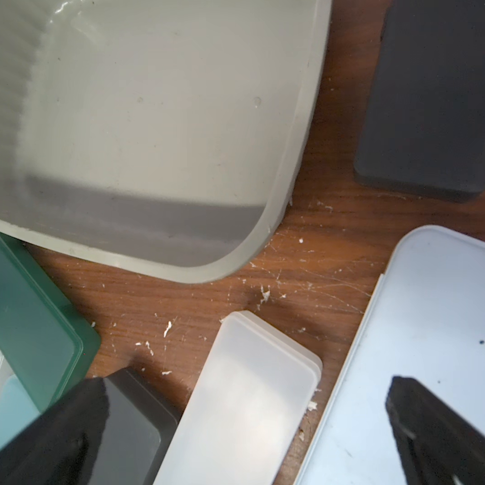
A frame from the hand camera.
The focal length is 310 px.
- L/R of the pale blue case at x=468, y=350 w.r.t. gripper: right
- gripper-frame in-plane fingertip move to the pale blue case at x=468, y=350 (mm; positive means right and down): [113, 28]
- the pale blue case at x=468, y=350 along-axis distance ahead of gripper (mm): 44
